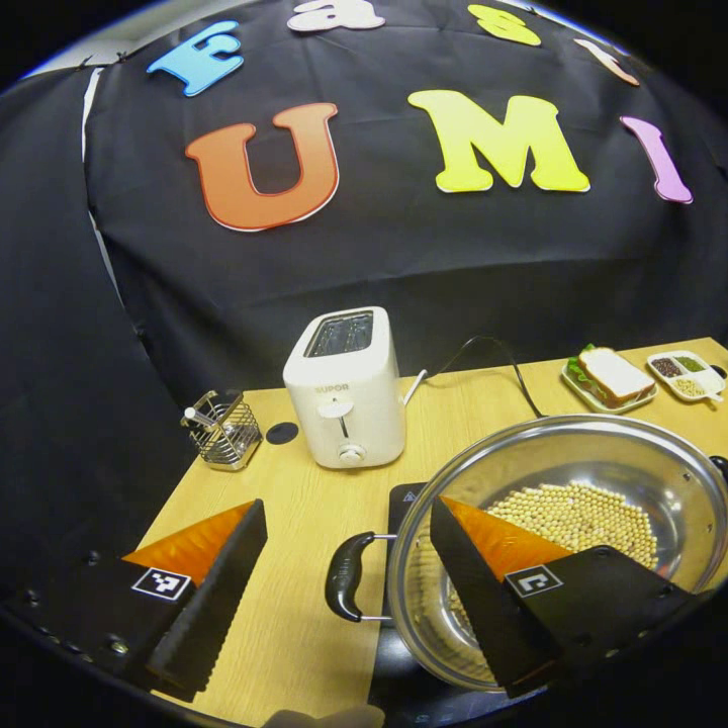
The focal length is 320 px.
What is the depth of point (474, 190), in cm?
47.0
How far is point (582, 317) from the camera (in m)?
0.55
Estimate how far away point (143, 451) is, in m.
0.58
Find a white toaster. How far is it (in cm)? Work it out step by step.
Location: (340, 367)
Edge pixels: (292, 400), (398, 381)
Apparent size = √((398 − 292)² + (400 − 381)²) = 108 px
True size ≈ 11.1 cm
Depth = focal length × true size / apparent size = 320 × 11.1 / 108 = 32.9 cm
